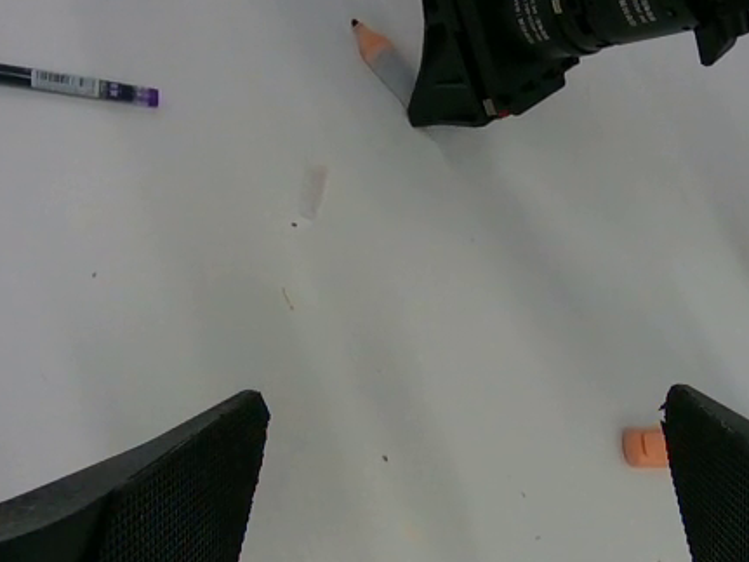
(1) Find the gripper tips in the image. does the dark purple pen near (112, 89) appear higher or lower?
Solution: Higher
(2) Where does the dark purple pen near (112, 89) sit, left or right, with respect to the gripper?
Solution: Left
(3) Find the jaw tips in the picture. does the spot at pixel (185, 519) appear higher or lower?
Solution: Lower
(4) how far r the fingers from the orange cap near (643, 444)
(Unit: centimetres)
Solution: 29.2 cm
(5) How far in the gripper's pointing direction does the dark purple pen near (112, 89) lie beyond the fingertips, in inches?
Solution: 9.3 in
